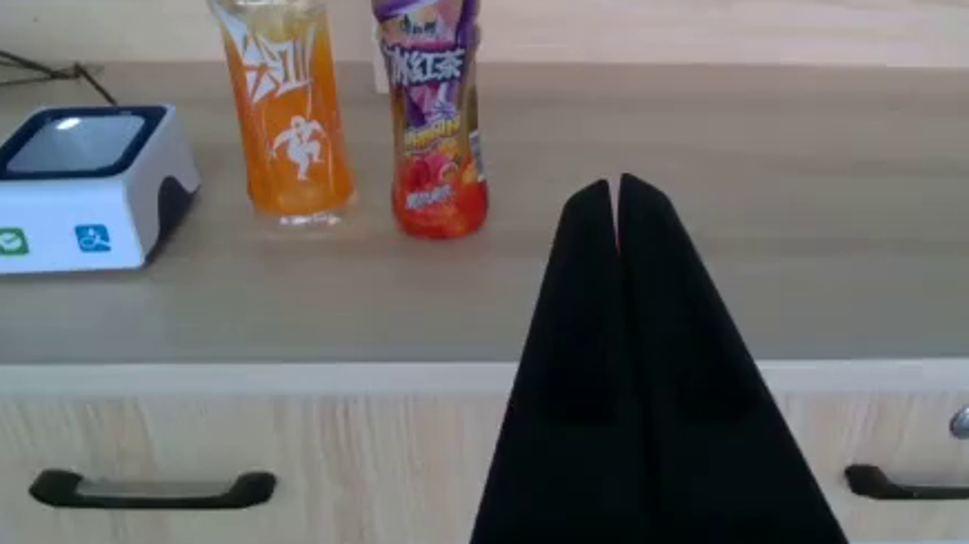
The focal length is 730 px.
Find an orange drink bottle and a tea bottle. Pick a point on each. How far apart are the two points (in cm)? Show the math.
Orange drink bottle: pixel (278, 61), depth ≈ 42.0 cm
Tea bottle: pixel (427, 61), depth ≈ 40.4 cm
Gap across the image ≈ 8.9 cm
Depth gap = 42.0 − 40.4 = 1.6 cm
Total distance = √(gap across the image² + depth gap²) = √(8.9² + 1.6²) = 9.0 cm
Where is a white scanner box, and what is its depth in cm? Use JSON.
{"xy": [74, 187], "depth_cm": 41.2}
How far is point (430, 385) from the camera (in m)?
0.377
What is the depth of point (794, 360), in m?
0.405
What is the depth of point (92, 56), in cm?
79.4
